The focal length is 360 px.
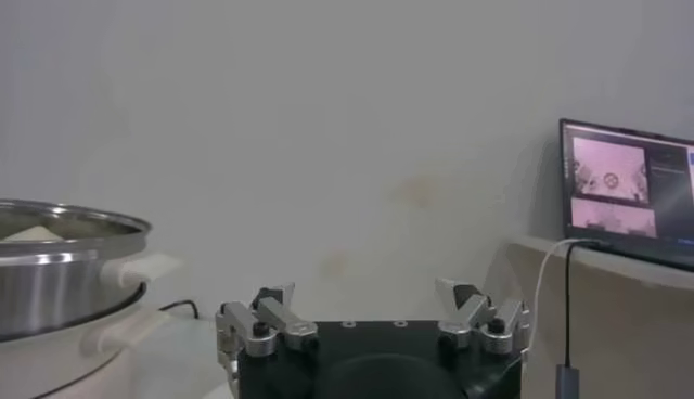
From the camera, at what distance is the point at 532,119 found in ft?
2.518

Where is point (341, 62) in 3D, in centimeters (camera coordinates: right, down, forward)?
(-1.8, -30.0, 74.4)

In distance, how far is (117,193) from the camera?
0.722 m

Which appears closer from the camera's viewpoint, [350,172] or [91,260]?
[91,260]

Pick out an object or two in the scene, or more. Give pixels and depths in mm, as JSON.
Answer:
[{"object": "steamer", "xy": [54, 271], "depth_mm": 283}]

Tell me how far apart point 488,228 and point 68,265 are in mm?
708

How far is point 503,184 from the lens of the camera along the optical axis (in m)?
0.762

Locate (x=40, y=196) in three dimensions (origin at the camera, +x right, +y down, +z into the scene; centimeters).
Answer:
(-62.1, -1.9, 71.0)

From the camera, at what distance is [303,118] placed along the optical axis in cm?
73.9

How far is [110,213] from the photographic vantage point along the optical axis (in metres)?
0.504

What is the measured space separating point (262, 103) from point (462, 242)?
20.06 inches

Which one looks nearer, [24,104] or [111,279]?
[111,279]

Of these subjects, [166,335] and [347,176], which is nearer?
[166,335]

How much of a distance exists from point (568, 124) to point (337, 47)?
0.510 m

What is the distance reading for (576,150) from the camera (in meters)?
0.729

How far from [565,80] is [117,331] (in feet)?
2.975

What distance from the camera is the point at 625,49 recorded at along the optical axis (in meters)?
0.782

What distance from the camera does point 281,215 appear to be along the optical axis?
74.0 centimetres
